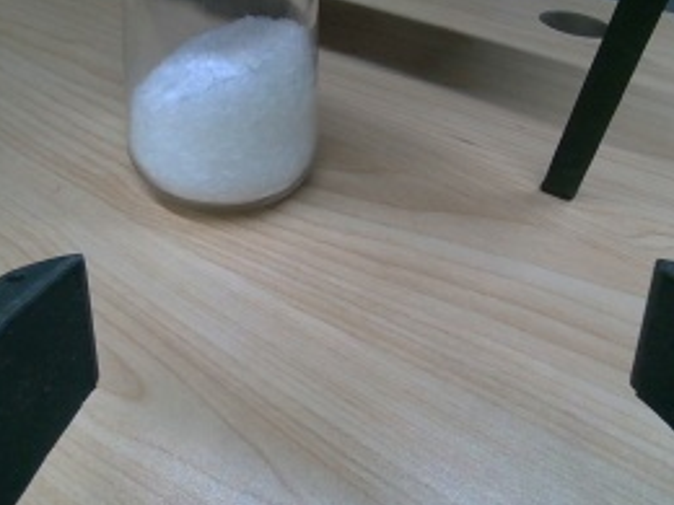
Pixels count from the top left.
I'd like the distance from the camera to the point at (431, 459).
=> 11.8 centimetres
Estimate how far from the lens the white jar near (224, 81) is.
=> 14.1 centimetres
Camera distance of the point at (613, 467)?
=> 12.1 centimetres
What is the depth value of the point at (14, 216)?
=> 15.6 centimetres
